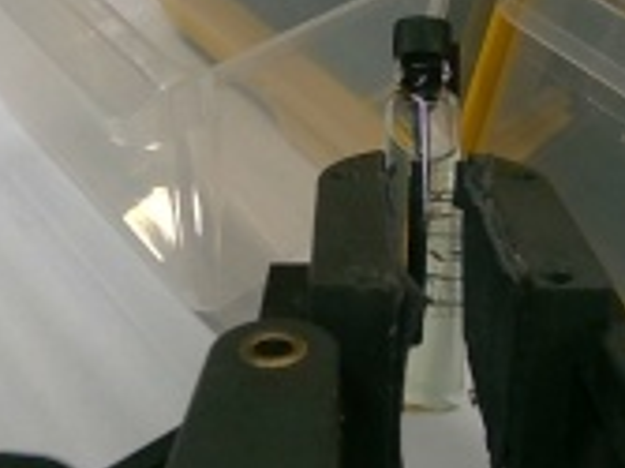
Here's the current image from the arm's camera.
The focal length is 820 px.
Query: How far does the black cap at pixel (421, 39) lie from the point of view of this shot? (in cm) Tell me briefly.
Result: Approximately 9.3 centimetres.
Query: How far does the spot at pixel (226, 39) lie from the point of view of this shot? (in cm) Tell me briefly.
Result: Approximately 26.4 centimetres.
Query: How far does the spot at pixel (65, 361) lie from the point of view of this shot? (in cm) Tell me briefly.
Result: Approximately 21.9 centimetres.
Query: How far does the spot at pixel (69, 421) lie from the point of view of this shot? (in cm) Tell me briefly.
Result: Approximately 20.9 centimetres.
Query: How far does the spot at pixel (480, 43) lie from the point of view of this shot? (in cm) Tell me briefly.
Result: Approximately 19.7 centimetres.
Query: How far does the spot at pixel (443, 31) lie from the point of view of this shot? (in cm) Tell me briefly.
Result: Approximately 9.4 centimetres.
